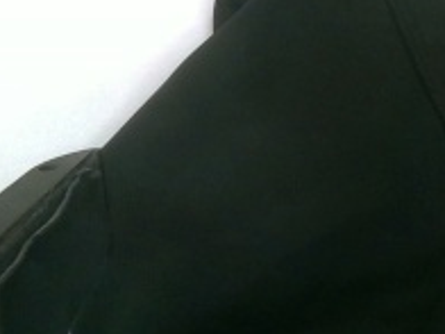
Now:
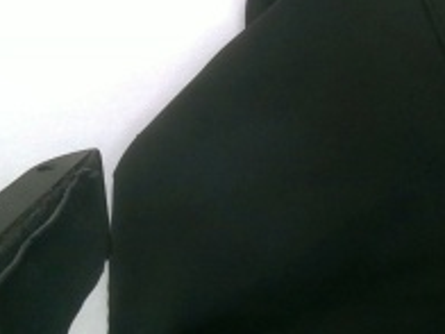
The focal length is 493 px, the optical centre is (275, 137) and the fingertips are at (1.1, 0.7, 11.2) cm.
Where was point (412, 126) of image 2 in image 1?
[387, 134]
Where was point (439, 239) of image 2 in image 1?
[414, 250]
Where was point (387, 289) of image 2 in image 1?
[360, 302]
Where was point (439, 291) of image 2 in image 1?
[414, 303]
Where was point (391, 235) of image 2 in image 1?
[365, 246]
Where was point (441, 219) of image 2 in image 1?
[417, 229]
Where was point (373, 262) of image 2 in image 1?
[346, 275]
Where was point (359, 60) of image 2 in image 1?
[331, 66]
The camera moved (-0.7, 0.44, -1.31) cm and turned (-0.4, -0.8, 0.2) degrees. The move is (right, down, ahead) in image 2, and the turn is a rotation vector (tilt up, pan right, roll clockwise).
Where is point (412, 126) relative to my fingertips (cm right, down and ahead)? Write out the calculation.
Same point in image 1: (387, 134)
Lens distortion: too large to triangulate
Estimated depth ≈ 18.4 cm
Right of the camera = (x - centre x) × depth / focal length = (412 - 275) × 18.4 / 493 = 5.1 cm
Down from the camera = (y - centre y) × depth / focal length = (126 - 137) × 18.4 / 493 = -0.4 cm
Offset = (right, down, depth) - fingertips = (5.1, -0.4, 18.4) - (1.1, 0.7, 11.2) = (4.0, -1.1, 7.2) cm
If I closed now, would that point be between the fingertips? no
